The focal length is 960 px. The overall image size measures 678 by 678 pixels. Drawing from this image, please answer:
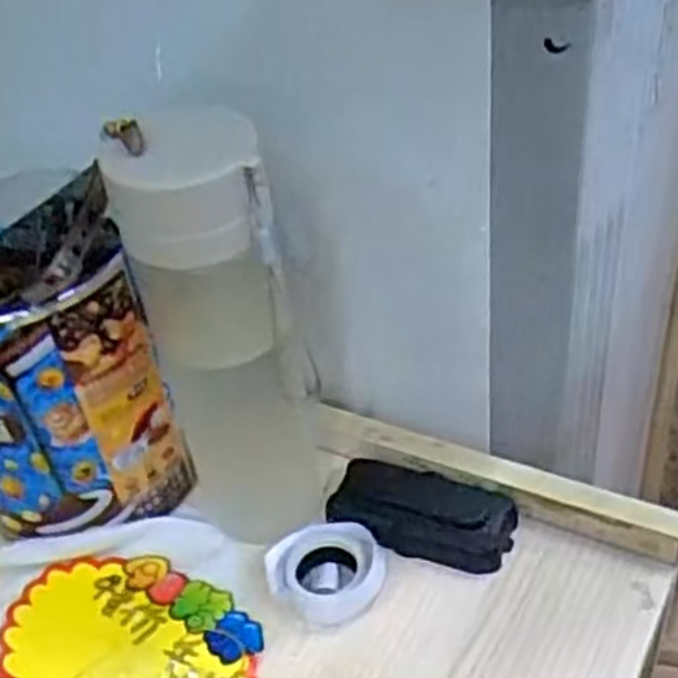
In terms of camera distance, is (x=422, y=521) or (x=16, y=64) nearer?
(x=422, y=521)

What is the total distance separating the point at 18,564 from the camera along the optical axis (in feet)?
1.79

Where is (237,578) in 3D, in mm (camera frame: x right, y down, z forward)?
(-59, 138, 543)

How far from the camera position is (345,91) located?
53.5 centimetres

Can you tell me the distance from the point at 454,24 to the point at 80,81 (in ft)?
0.80

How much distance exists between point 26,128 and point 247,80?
18.4 centimetres

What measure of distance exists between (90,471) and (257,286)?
162 millimetres

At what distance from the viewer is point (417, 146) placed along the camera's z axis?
58.6 cm

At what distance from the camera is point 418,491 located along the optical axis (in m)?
0.56

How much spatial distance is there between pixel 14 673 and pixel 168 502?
13.1cm

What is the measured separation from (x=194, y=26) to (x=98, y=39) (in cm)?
7.4

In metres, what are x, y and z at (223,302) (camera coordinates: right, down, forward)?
(-0.054, -0.017, 0.450)

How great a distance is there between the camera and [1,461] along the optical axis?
1.693ft

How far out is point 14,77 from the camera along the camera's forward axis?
0.61 metres

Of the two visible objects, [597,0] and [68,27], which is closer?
[597,0]

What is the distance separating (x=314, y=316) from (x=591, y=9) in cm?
24.4

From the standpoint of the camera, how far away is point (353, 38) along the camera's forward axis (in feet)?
1.60

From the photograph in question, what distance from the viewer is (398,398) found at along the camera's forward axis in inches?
27.16

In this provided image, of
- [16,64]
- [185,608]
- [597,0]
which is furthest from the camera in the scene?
[16,64]

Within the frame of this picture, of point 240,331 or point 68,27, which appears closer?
point 240,331

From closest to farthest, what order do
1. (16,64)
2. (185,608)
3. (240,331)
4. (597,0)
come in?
1. (597,0)
2. (240,331)
3. (185,608)
4. (16,64)

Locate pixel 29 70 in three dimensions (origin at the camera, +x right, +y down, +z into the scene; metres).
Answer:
(-0.188, -0.162, 0.602)

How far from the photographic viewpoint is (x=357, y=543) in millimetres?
539
